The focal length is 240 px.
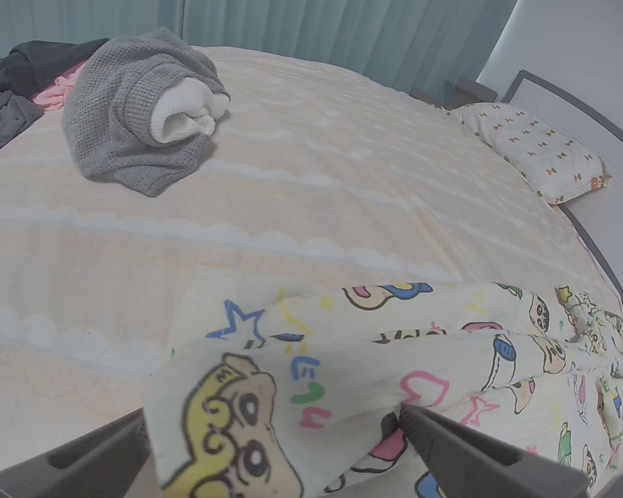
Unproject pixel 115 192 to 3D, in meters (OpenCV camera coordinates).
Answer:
(-0.135, -0.045, 0.139)

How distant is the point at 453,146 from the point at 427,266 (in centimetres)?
49.5

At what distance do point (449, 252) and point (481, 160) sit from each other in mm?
544

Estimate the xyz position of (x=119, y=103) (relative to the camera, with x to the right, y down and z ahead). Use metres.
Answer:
(-0.121, -0.103, 0.122)

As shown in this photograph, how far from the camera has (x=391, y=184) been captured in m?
0.24

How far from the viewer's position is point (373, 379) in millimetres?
78

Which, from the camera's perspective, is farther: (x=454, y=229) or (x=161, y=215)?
(x=454, y=229)

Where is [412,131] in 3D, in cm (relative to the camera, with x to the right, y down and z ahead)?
(20.7, -24.2, 46.7)

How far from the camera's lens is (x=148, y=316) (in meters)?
0.09

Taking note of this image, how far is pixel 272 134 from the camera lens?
248mm

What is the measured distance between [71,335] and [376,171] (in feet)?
0.89

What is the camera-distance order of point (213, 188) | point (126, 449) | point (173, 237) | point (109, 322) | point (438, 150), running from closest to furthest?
point (126, 449) → point (109, 322) → point (173, 237) → point (213, 188) → point (438, 150)

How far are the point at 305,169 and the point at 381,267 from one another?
4.38 inches

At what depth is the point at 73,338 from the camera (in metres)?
0.07

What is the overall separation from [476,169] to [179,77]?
530 millimetres

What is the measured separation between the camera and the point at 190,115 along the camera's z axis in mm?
165

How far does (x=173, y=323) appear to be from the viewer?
9.3 cm

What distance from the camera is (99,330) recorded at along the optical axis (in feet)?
0.26

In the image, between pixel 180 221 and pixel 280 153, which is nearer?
pixel 180 221

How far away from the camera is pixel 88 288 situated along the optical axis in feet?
0.29

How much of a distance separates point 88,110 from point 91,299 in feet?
0.46

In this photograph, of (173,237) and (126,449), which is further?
(173,237)

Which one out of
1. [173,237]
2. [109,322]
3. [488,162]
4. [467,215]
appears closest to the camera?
[109,322]
